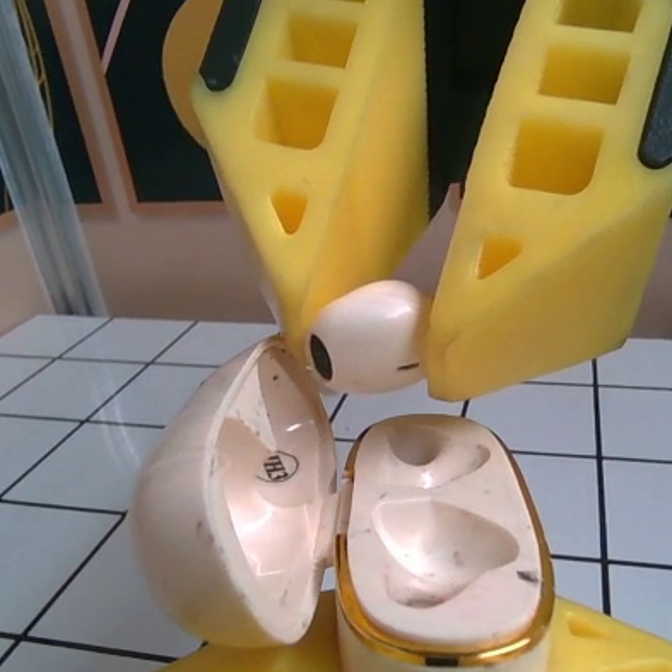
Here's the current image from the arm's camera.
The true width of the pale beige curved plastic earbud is 14 mm.
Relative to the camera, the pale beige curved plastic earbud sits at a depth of 82 mm.
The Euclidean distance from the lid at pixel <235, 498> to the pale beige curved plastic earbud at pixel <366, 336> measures 26 mm.
